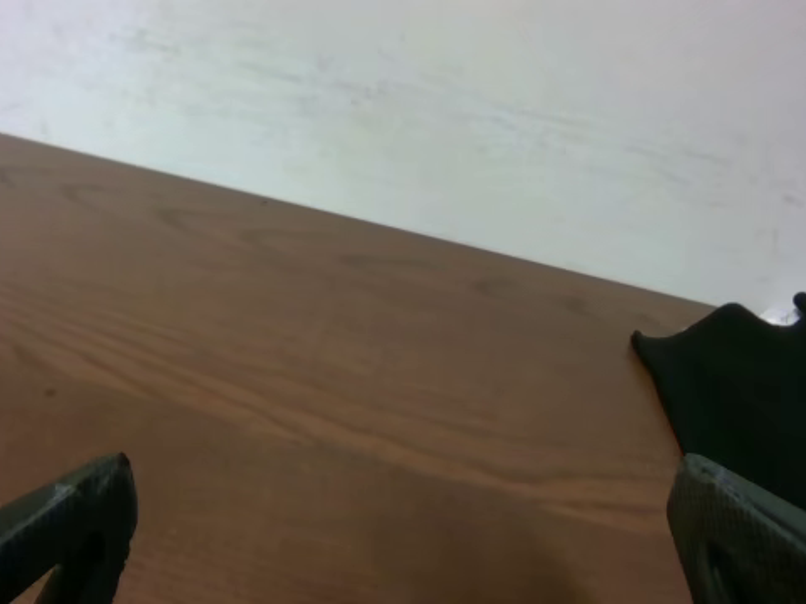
Measured sideways from the fingers, the position of the black fabric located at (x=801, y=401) is 28.5 centimetres to the right.
